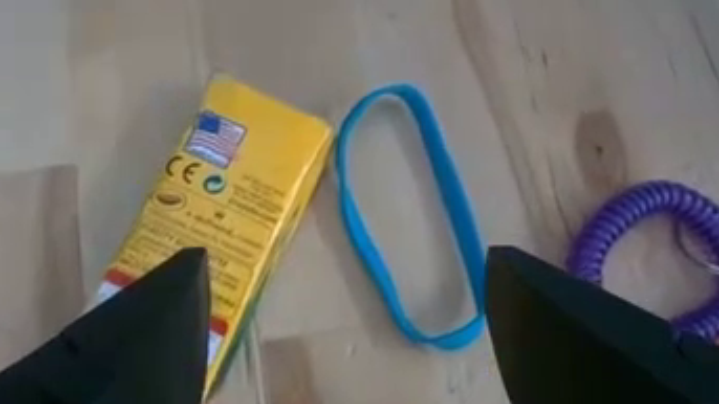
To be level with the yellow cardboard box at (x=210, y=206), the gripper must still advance 6.4 cm.
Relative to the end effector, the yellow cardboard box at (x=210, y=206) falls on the left.
